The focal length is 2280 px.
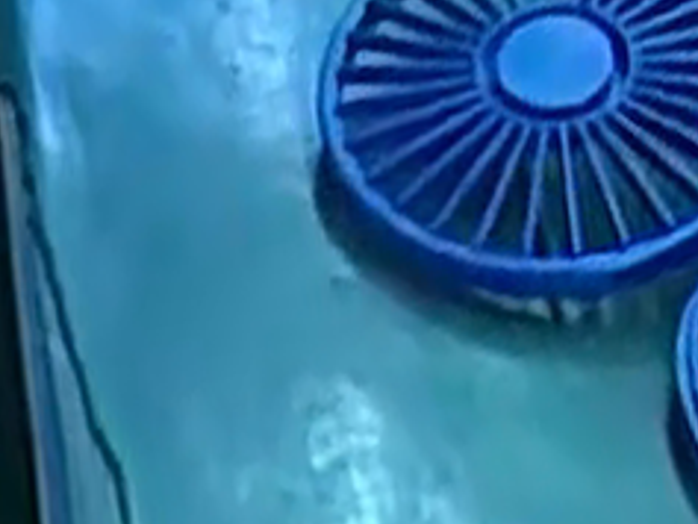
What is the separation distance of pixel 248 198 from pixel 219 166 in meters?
0.011

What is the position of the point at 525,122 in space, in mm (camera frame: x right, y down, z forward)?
(33, -26, 423)

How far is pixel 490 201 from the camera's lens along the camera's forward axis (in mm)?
422

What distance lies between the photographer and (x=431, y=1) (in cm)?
44.9

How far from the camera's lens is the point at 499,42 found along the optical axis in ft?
1.425

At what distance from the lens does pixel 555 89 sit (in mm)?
425

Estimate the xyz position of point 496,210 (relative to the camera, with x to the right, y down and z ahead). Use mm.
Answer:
(27, -9, 421)

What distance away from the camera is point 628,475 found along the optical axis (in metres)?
0.392

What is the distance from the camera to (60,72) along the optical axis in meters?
0.449

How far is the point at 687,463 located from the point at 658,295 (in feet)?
0.121

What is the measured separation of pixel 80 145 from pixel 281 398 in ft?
0.239

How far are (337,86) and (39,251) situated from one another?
68 mm

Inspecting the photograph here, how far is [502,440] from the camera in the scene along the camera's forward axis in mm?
397

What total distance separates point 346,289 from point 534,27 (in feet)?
0.206

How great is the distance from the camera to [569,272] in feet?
1.345

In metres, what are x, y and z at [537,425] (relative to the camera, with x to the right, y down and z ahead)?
(0.033, 0.029, 0.400)

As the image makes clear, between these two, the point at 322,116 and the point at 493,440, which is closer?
the point at 493,440

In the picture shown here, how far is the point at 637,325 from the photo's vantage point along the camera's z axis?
41.6 centimetres

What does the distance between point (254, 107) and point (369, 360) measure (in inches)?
2.78
